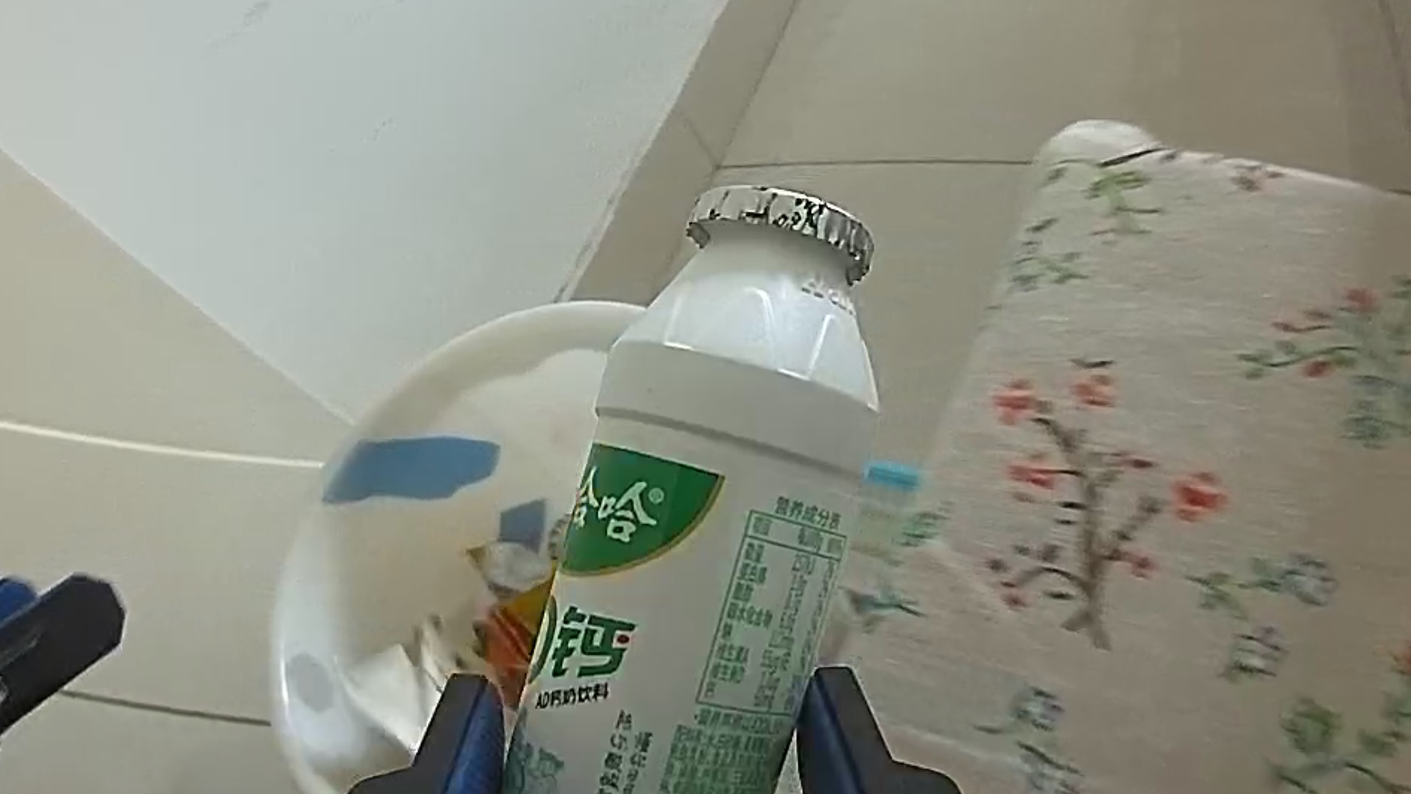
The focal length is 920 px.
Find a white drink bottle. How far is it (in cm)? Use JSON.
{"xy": [701, 561], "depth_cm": 10.0}
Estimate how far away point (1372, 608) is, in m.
0.134
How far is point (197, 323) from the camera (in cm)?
34.8
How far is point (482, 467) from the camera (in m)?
0.354
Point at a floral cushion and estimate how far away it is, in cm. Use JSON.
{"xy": [1380, 561], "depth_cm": 13.6}
